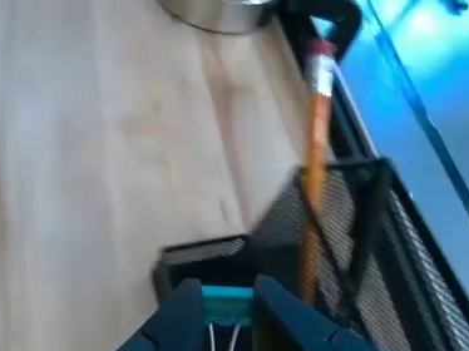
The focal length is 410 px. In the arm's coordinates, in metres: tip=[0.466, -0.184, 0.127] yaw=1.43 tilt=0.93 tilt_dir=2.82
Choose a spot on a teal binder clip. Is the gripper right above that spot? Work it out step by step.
Teal binder clip: pixel (227, 297)
Spot straight below the gripper: (229, 296)
Offset right in the image: about -0.003 m
Offset up in the image: about -0.003 m
Image right, in the arm's axes = (cos(yaw), sin(yaw)) = (cos(1.43), sin(1.43)) = (0.140, 0.990)
Image up, in the arm's axes = (-sin(yaw), cos(yaw)) = (-0.990, 0.140)
Move = offset right * image right + offset up * image up = -0.003 * (0.140, 0.990) + (-0.003) * (-0.990, 0.140) = (0.003, -0.003) m
New position = tip + move = (0.466, -0.184) + (0.003, -0.003) = (0.469, -0.187) m
Length of the move = sqrt(0.003^2 + (-0.003)^2) = 0.004 m
Lined up (within 0.02 m)? 0.004 < 0.02, so yes
